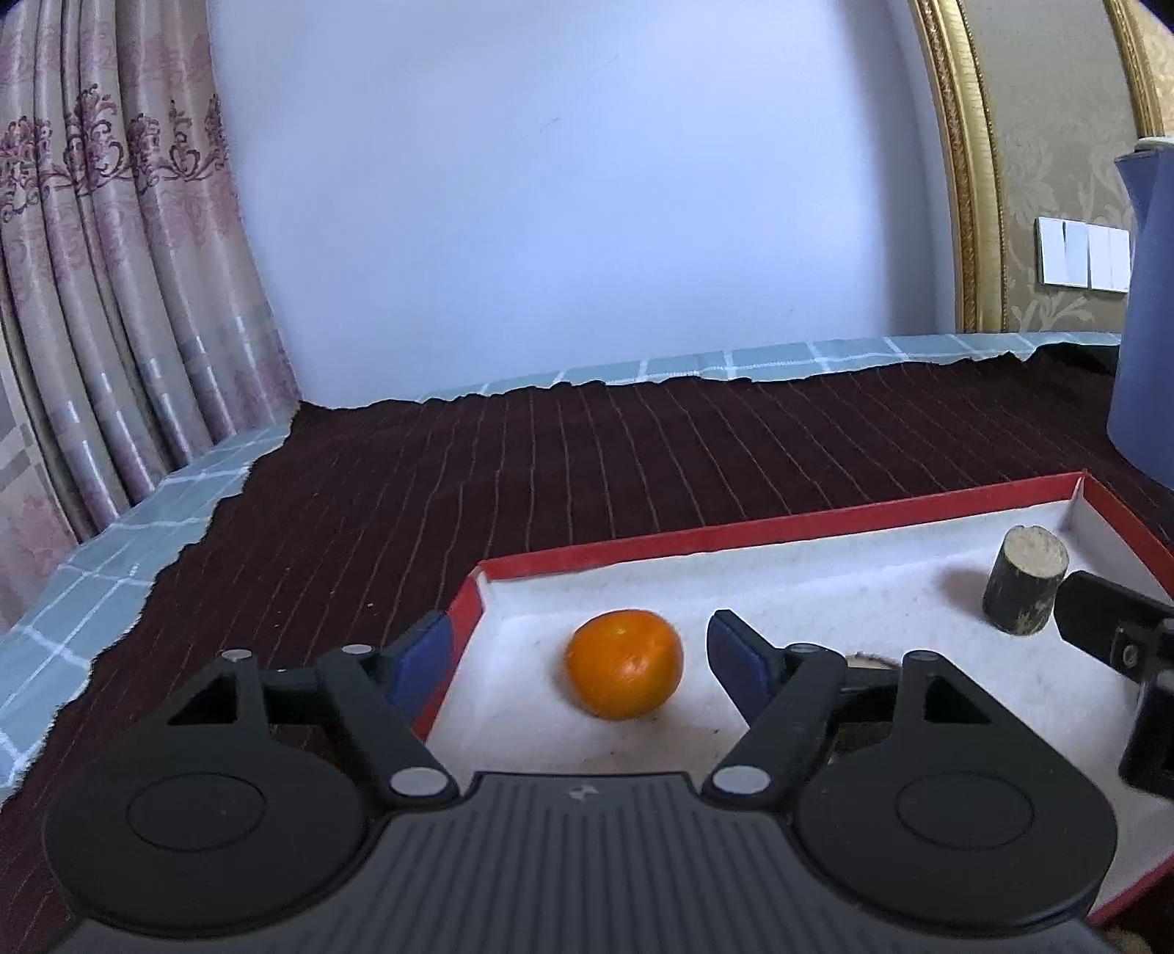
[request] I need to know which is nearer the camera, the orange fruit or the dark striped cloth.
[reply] the orange fruit
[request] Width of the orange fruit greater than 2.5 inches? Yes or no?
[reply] no
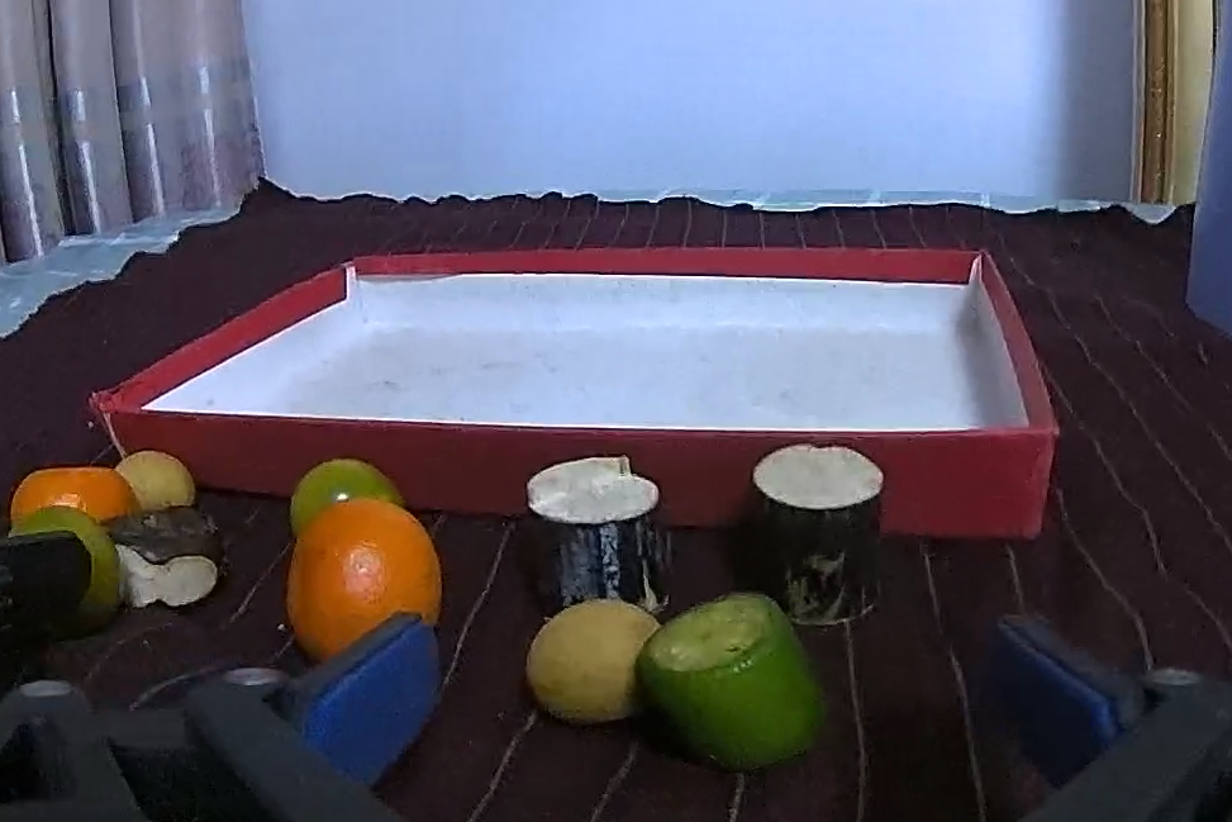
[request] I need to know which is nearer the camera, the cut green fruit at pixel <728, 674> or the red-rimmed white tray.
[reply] the cut green fruit
